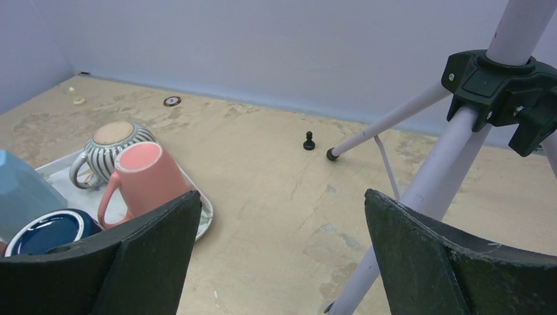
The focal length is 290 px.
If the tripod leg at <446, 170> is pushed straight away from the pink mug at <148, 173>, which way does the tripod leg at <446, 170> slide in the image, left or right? right
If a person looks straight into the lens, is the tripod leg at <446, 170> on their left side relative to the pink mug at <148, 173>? yes
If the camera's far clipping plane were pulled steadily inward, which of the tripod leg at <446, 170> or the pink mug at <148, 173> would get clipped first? the pink mug
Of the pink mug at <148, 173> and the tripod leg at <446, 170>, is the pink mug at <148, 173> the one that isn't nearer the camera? yes
